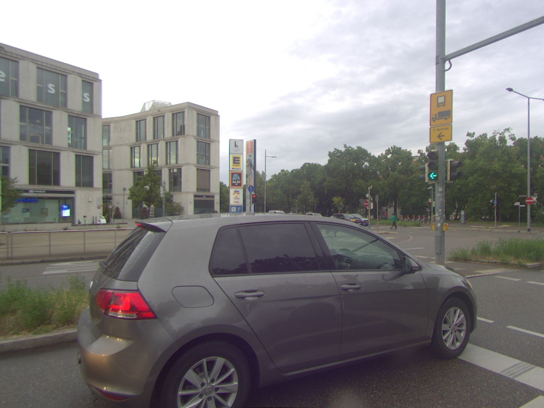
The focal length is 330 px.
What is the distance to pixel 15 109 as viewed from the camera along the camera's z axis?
106ft

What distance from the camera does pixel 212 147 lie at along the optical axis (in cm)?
5228

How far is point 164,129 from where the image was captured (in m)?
50.8

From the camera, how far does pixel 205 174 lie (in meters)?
51.5

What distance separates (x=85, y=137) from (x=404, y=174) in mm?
47826

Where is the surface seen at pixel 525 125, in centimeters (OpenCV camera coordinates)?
(2184, -649, 2854)

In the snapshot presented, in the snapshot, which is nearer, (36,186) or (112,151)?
(36,186)

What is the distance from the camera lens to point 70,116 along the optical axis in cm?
3628

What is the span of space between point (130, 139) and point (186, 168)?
13.5 meters

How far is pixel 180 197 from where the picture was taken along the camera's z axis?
48.8 meters

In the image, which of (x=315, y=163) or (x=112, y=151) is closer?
(x=112, y=151)

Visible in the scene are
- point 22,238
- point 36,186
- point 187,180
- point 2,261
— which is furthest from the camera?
point 187,180

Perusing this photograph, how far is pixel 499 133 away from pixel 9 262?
57.1m

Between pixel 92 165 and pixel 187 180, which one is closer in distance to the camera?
pixel 92 165

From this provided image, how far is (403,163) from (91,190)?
51.6 meters

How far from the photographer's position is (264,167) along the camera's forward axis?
4957 centimetres

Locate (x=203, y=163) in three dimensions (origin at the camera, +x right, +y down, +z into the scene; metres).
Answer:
(-10.32, -5.92, 50.80)

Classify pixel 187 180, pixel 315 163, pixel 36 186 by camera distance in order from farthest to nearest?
pixel 315 163 > pixel 187 180 > pixel 36 186

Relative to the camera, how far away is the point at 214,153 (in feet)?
173

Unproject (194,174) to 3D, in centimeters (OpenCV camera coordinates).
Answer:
(-1134, -414, 4960)

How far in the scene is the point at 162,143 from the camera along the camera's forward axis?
51004mm

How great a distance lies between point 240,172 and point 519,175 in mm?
38523

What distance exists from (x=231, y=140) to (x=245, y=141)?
6.66 ft
